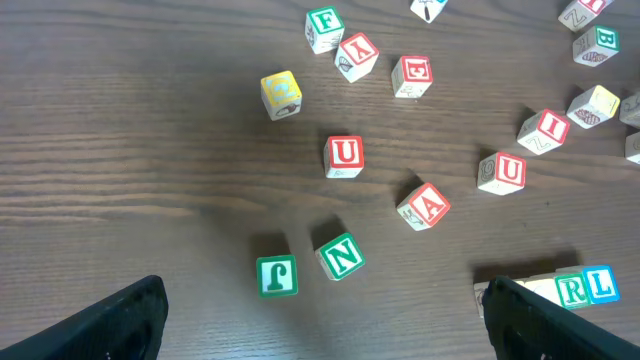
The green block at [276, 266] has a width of 30 mm.
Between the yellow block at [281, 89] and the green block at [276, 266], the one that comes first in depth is the green block.
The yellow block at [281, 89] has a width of 30 mm.
